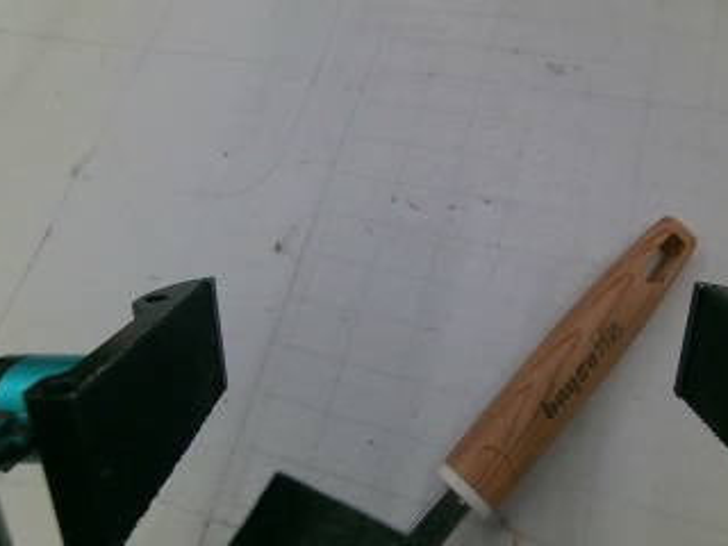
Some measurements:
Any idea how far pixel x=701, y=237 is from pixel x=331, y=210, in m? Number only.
0.146
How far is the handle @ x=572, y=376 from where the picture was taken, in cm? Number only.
15.0
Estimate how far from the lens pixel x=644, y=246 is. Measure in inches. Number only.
6.6
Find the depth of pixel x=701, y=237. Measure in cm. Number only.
17.6
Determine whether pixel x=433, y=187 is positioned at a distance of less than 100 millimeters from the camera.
no
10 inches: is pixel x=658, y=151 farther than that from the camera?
no
